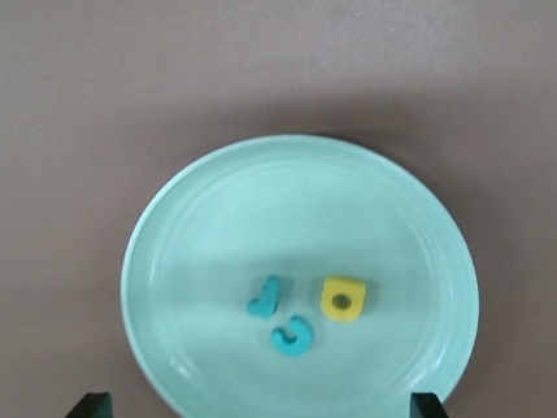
In camera coordinates, the spot at column 532, row 69 has a depth of 25.3cm.
In this image, the depth of the green plate at column 188, row 271 is roughly 29.7cm.
In terms of distance to the camera, between the spot at column 82, row 416 and the spot at column 482, row 217 the larger belongs to the spot at column 482, row 217.
From the lens, the spot at column 326, row 338 is about 30.1cm away.
The spot at column 134, row 68 sits 27.9cm from the camera.
